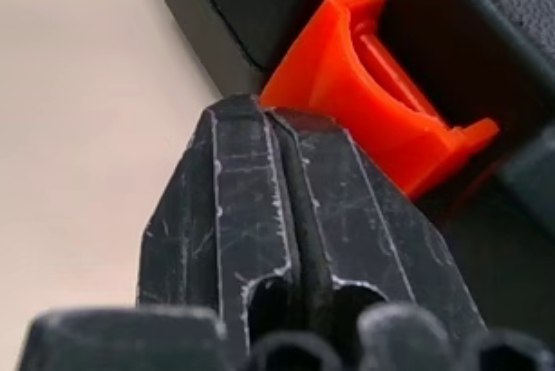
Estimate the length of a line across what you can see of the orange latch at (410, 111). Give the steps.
True size ≈ 3.0 cm
Edges: (300, 31), (472, 157)
Size in the image = sqrt((472 - 300)^2 + (157 - 31)^2) = 213 px
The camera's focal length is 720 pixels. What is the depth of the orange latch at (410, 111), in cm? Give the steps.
Depth = focal length * true size / size in the image = 720 * 3.0 / 213 = 10.1 cm
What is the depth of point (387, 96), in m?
0.096
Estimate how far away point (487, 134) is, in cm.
9.8
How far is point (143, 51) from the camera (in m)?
0.160
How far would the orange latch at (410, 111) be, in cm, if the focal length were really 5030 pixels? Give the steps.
Depth = focal length * true size / size in the image = 5030 * 3.0 / 213 = 70.8 cm
